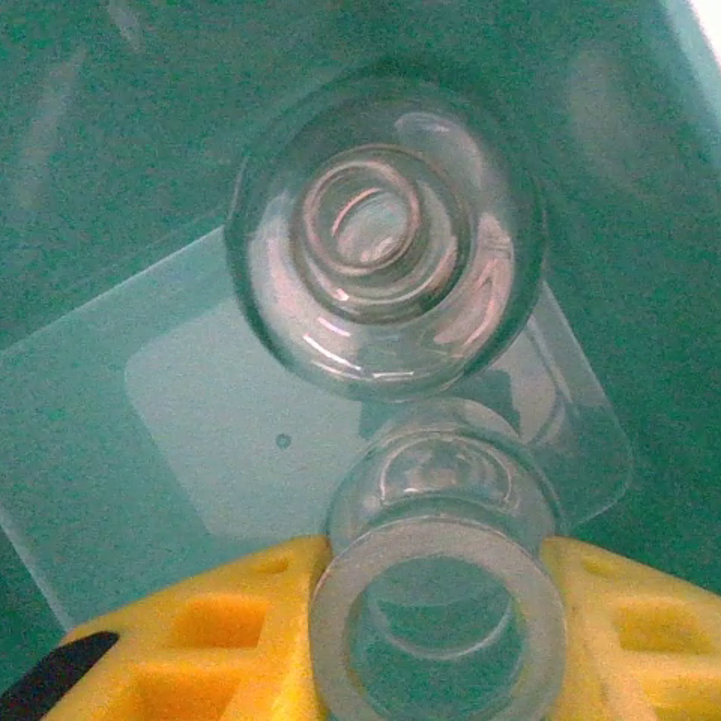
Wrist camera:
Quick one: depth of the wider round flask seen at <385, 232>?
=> 12.8 cm.
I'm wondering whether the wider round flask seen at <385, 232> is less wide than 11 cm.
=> Yes.
